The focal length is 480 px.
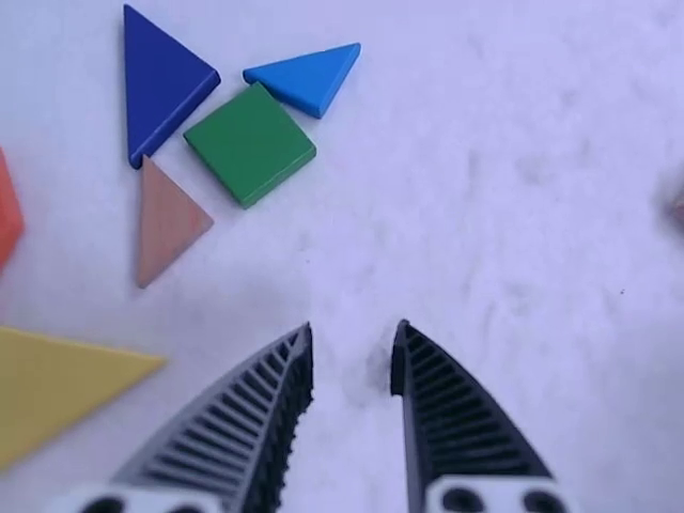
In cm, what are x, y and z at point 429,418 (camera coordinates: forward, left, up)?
(9.7, -1.7, -3.2)

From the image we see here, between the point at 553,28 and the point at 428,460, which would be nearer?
the point at 428,460

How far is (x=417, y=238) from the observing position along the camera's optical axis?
0.604ft

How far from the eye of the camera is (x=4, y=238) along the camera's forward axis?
0.169 metres

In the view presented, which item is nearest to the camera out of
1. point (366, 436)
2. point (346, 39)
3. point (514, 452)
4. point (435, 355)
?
point (514, 452)

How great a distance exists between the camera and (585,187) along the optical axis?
0.623ft

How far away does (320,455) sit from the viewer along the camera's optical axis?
0.550ft

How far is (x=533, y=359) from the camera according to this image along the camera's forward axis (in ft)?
0.576

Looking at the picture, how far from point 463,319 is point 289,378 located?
8.5cm

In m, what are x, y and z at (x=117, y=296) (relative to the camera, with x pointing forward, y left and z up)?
(0.176, 0.082, -0.014)

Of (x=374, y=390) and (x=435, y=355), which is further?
(x=374, y=390)

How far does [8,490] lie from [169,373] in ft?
0.215

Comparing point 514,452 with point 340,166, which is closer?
point 514,452

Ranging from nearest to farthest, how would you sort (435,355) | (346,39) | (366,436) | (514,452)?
(514,452), (435,355), (366,436), (346,39)

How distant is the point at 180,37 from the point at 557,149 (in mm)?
159

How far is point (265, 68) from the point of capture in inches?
7.52

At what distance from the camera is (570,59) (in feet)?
0.662

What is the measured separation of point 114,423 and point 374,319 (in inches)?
3.85

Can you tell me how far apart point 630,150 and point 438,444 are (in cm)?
16.2

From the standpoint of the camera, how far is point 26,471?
6.47 inches

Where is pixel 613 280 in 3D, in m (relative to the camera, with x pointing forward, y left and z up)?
(0.182, -0.102, -0.008)

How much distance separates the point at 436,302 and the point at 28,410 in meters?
0.145

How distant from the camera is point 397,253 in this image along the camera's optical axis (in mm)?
183
